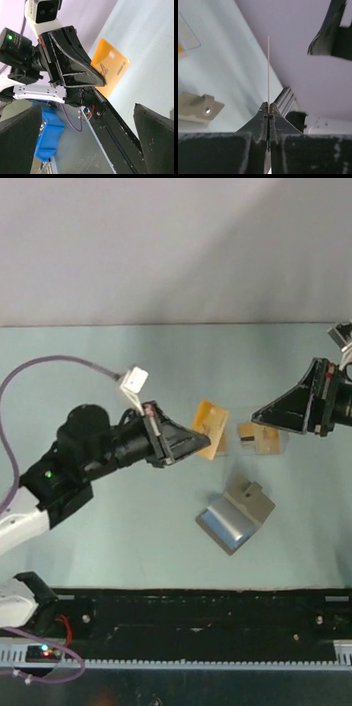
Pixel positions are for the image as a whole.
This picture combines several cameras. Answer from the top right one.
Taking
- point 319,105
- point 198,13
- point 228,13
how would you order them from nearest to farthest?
point 198,13
point 228,13
point 319,105

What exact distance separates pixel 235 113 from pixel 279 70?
1.297 feet

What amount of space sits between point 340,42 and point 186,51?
0.38 metres

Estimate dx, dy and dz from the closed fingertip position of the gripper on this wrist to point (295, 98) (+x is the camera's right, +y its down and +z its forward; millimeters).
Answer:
(163, 41, 696)

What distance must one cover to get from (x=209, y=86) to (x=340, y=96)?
59.5 cm

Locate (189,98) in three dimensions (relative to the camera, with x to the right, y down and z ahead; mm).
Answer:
(-155, 24, 327)

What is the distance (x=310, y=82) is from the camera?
769 millimetres

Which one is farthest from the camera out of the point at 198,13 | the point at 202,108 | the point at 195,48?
the point at 198,13

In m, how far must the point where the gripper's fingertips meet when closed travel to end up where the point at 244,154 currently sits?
0.11

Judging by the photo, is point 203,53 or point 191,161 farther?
point 203,53

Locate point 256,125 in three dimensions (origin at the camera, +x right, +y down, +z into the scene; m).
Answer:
(-0.005, 0.023, 0.091)

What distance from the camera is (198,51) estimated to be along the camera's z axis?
18.17 inches

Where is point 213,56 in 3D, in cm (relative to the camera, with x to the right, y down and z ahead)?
(-16.1, -9.6, 49.8)

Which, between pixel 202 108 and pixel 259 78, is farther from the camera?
pixel 259 78

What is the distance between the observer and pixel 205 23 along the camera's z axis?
1.703 feet

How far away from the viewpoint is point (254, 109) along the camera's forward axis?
0.56 m

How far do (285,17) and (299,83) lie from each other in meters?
0.32

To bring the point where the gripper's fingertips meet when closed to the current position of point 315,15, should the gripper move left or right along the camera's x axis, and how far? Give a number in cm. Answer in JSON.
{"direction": "right", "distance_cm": 20.1}

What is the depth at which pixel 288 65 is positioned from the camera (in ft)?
2.53

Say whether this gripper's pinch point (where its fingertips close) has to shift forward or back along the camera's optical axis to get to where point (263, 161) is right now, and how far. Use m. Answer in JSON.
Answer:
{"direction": "back", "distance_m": 0.094}

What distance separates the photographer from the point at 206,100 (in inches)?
13.12

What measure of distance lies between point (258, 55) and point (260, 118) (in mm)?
625

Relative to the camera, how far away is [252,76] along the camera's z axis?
0.62 meters

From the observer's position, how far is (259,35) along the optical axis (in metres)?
0.76

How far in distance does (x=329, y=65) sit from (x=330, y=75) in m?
0.05

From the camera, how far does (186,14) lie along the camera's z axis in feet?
1.55
